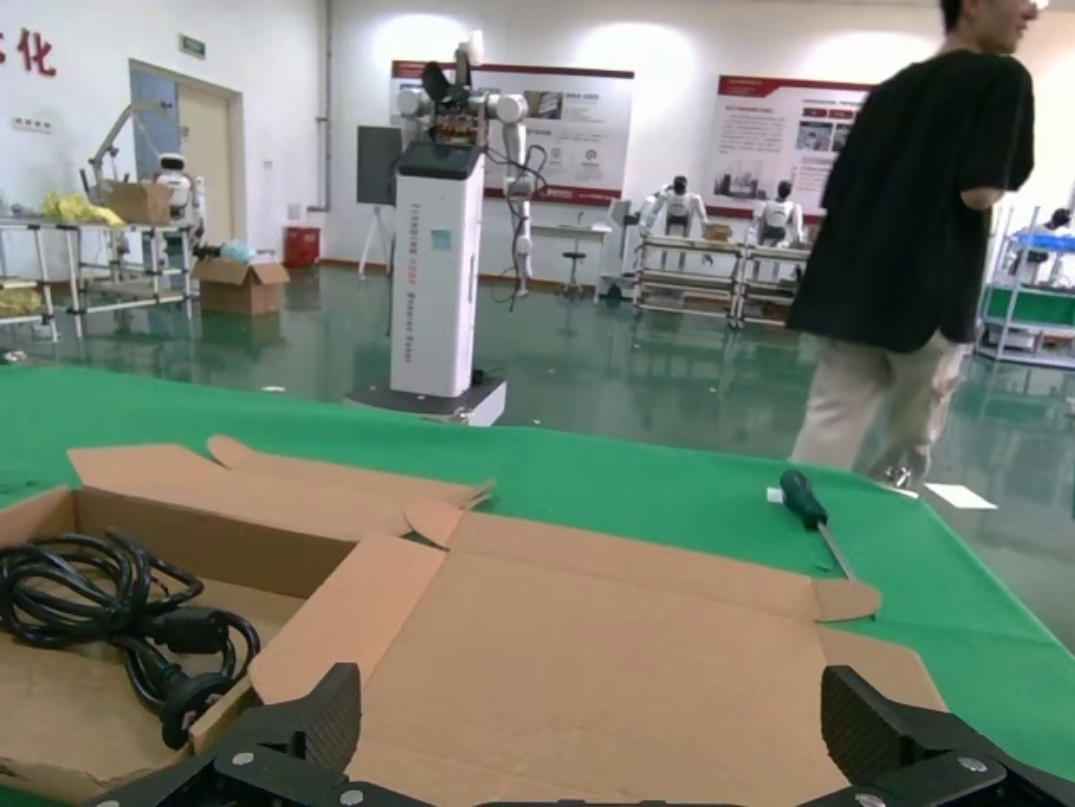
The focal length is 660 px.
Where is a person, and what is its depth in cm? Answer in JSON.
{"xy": [907, 253], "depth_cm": 149.5}
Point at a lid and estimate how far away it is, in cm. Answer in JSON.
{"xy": [622, 656], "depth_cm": 38.5}
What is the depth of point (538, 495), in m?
0.665
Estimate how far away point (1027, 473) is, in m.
3.212
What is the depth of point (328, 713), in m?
0.129
